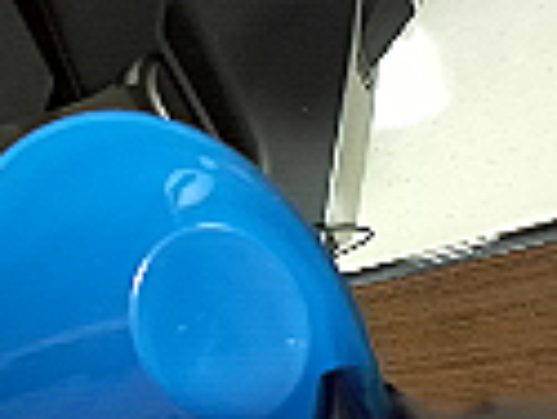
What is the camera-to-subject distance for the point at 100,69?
54.3cm

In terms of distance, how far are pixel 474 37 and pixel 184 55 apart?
46.3 cm

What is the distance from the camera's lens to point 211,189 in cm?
15.6

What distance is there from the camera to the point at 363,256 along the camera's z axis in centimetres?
82.6

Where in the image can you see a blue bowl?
(144,287)

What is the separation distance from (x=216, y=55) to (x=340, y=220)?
0.793 ft

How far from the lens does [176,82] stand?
1.396 ft

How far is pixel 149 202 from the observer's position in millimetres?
171

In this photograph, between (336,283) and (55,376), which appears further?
(55,376)

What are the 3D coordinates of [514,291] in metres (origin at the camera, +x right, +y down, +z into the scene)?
(0.451, 0.158, 0.757)

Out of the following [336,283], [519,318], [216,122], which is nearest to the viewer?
[336,283]

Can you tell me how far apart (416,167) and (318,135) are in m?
0.366

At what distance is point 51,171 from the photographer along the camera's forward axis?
159mm

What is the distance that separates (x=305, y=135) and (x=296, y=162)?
0.101ft

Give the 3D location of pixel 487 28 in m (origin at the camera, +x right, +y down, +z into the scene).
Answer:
(0.327, -0.282, 0.619)

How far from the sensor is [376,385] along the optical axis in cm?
10.6

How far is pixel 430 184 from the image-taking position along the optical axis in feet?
2.400

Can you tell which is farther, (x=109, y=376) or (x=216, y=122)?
(x=216, y=122)
